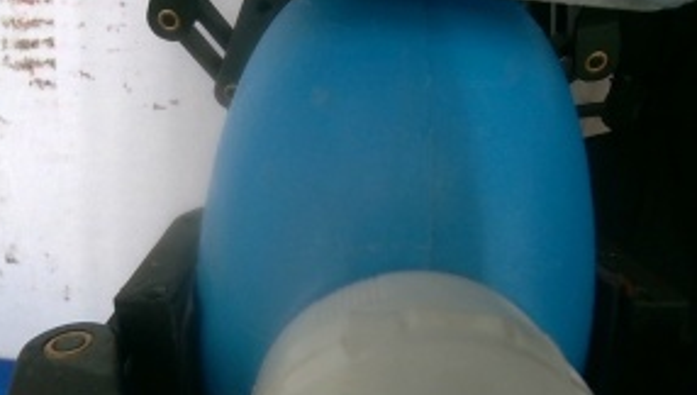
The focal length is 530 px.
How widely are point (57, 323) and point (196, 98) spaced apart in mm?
178

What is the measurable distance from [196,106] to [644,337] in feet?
0.916

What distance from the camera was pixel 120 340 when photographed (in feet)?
0.235

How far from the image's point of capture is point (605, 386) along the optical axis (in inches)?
3.15

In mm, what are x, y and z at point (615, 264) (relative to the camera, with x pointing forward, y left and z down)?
(85, -42, 11)

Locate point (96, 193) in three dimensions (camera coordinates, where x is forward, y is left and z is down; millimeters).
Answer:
(319, 156, -2)

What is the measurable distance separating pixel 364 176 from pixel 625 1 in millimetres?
44

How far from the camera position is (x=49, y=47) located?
0.296m

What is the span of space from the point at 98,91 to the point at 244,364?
280 mm

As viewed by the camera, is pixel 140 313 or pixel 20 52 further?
pixel 20 52

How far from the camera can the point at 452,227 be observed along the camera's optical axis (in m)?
0.068

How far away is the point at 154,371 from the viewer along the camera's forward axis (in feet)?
0.238

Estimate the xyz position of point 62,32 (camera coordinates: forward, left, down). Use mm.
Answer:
(294, 163, -94)

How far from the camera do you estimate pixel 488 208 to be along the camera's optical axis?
6.9 centimetres

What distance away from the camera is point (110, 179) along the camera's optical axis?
1.040 ft

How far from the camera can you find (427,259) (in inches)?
2.65

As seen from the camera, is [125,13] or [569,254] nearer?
[569,254]

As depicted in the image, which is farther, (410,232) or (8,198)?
(8,198)

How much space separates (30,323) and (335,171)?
0.353 m

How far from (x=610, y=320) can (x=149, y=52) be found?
28.8 cm

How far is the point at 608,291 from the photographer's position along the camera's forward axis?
81 millimetres
